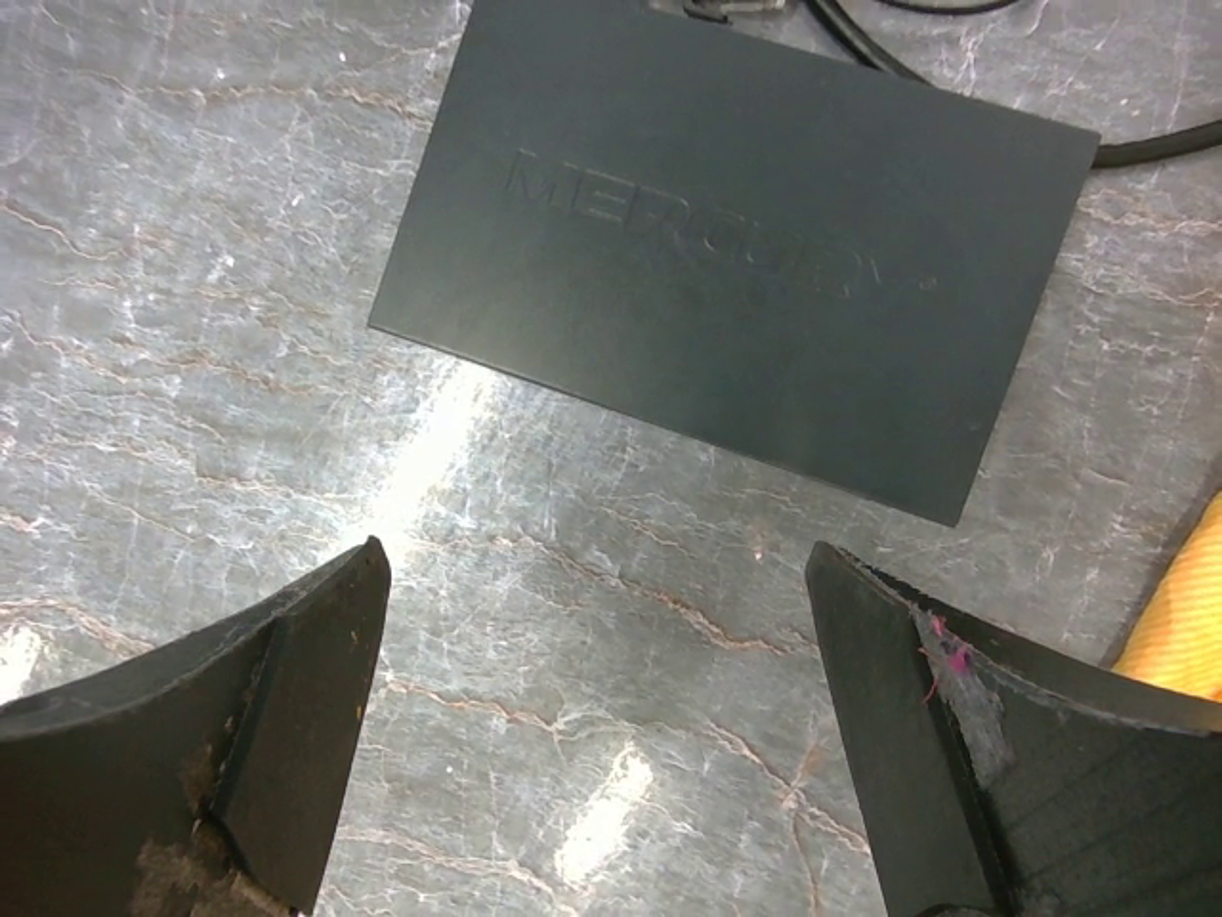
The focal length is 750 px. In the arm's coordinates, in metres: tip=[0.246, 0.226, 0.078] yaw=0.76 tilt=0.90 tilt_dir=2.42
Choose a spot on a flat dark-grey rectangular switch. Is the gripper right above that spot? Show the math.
Flat dark-grey rectangular switch: at (734, 268)
Where the gripper would land: (628, 539)
Error right in the picture ≈ 0.030 m
Error up in the picture ≈ 0.069 m
Picture right, in the arm's axes = (cos(yaw), sin(yaw)) = (cos(0.76), sin(0.76)) = (0.725, 0.689)
Picture up, in the arm's axes = (-sin(yaw), cos(yaw)) = (-0.689, 0.725)
Move = error right × picture right + error up × picture up = 0.030 × (0.725, 0.689) + 0.069 × (-0.689, 0.725) = (-0.026, 0.071) m
New position = tip + move = (0.246, 0.226) + (-0.026, 0.071) = (0.220, 0.297) m
Length of the move = √((-0.026)² + 0.071²) = 0.076 m
Lined up (within 0.02 m)? 0.076 ≥ 0.02, so no
